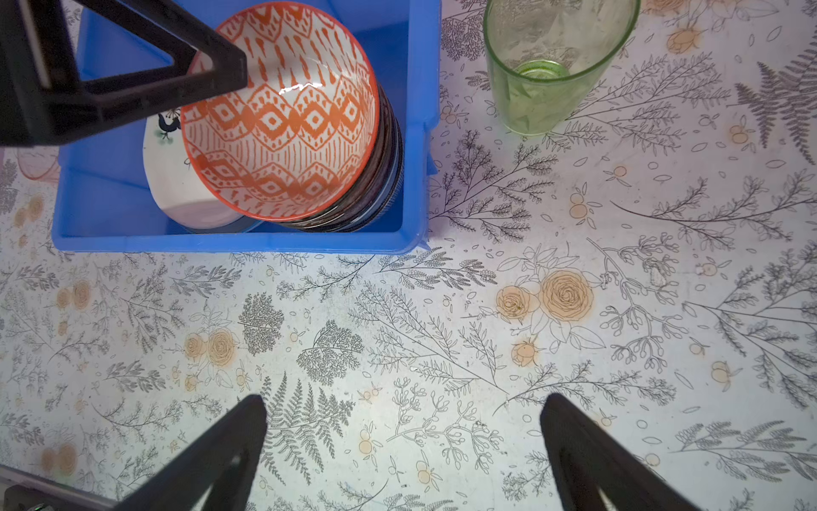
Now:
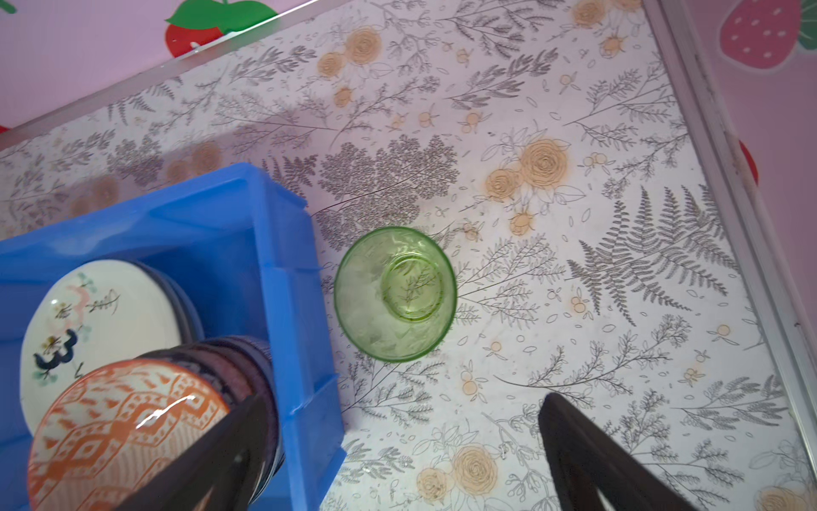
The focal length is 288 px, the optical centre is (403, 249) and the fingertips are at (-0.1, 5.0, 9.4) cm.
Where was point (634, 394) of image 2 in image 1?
[794, 241]
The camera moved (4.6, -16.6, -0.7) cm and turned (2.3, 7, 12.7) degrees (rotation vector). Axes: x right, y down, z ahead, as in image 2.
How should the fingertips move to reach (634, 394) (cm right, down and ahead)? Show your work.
In image 1: (794, 241)
Lens distortion: small
Without the rotation = (794, 241) rotated by (-2.3, -7, -12.7) degrees = (698, 183)
Parallax in y = 183 − 394 = -211 px
Pixels from centre = 183 − 249 = -66 px
Depth = (focal length × move down − pixels from centre × move ahead) ÷ parallax = (288 × (-16.6) − (-66) × (-0.7)) ÷ (-211) = (-4780.8 − 46.2) ÷ (-211) = -4827 ÷ (-211) = 22.9 cm
Right of the camera ≈ 18.4 cm
Down from the camera ≈ 10.8 cm
Offset = (right, down, depth) − fingertips = (18.4, 10.8, 22.9) − (-0.1, 5.0, 9.4) = (18.5, 5.8, 13.5) cm
Is that point where the fingertips would close? no
